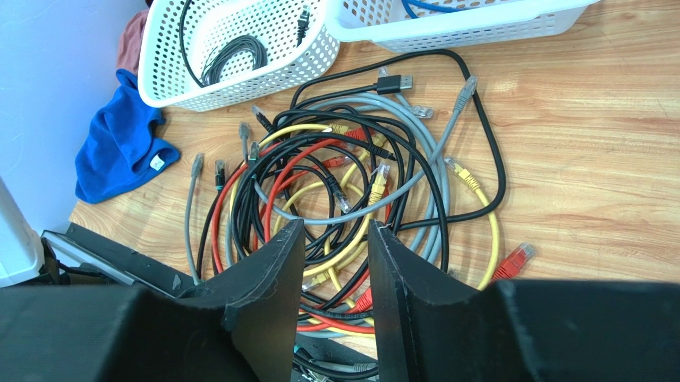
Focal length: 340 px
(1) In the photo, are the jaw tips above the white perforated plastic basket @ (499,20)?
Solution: no
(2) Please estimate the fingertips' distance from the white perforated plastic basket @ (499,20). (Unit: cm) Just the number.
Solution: 23.8
